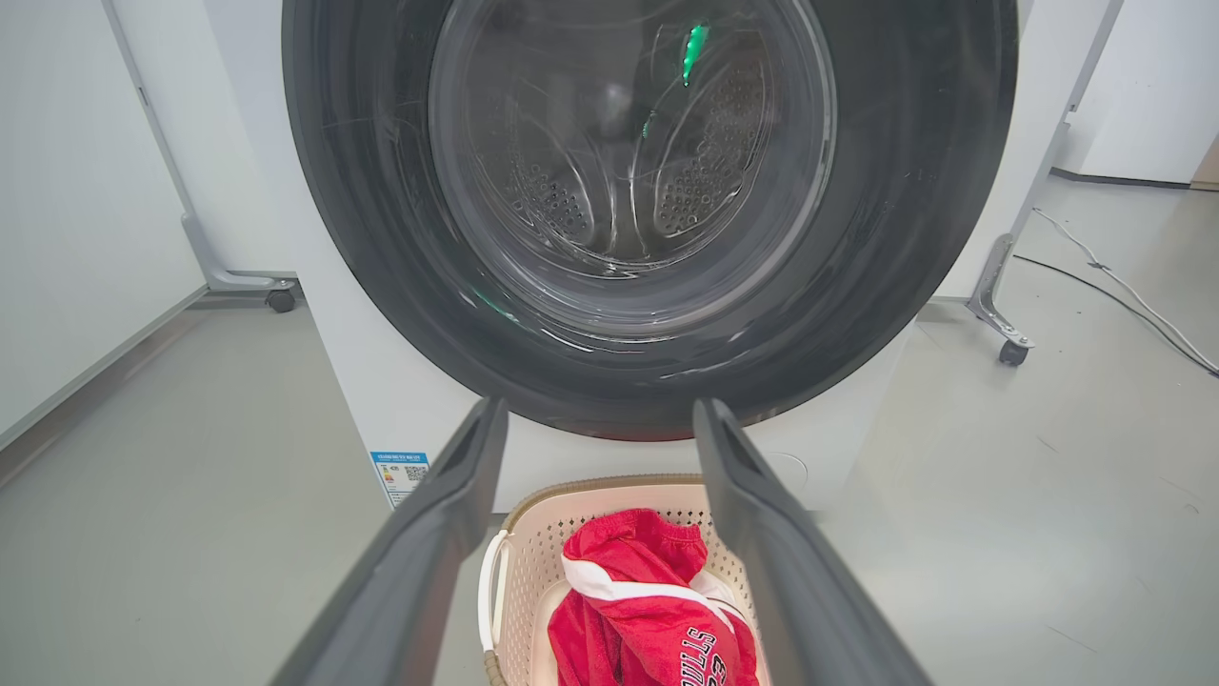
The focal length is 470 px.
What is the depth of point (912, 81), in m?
0.289
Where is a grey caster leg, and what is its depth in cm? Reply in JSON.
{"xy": [1017, 344], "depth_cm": 92.4}
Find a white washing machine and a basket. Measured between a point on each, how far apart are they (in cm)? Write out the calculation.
White washing machine: at (653, 251), depth ~ 44.5 cm
Basket: at (522, 584), depth ~ 45.3 cm
Gap in the image plane ~ 34.5 cm
Depth gap = 45.3 - 44.5 = 0.8 cm
Distance = sqrt(gap in the image plane**2 + depth gap**2) = sqrt(34.5**2 + 0.8**2) = 34.5 cm
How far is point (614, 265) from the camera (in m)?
0.452
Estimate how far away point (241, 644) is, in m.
0.477
